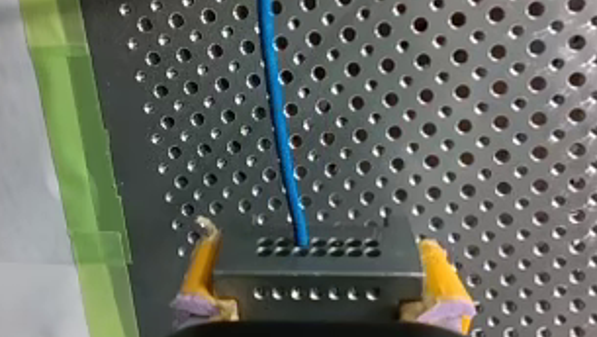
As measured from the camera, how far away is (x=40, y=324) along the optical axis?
1.486ft

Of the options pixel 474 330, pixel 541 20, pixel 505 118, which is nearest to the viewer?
pixel 541 20

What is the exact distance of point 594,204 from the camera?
0.34 m

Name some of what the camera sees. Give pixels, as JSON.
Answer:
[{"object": "blue cable", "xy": [275, 85]}, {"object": "grey connector block", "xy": [316, 259]}]

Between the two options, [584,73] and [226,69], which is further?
[226,69]

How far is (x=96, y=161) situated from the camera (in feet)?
1.29

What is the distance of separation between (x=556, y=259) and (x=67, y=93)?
0.32 meters

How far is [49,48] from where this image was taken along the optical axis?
0.37m

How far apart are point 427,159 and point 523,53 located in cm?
8.0

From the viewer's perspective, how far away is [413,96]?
1.111 feet

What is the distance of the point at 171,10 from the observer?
0.35m

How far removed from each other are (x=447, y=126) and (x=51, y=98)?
0.25 m

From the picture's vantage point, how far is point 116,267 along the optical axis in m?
0.42

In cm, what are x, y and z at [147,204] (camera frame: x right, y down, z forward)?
(-10.1, 2.4, 39.6)

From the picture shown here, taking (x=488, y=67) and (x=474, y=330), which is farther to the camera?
(x=474, y=330)

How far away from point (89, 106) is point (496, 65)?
0.25 m

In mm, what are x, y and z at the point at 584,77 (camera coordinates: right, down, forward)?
(156, -50, 320)

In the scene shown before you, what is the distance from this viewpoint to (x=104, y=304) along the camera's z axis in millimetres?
431
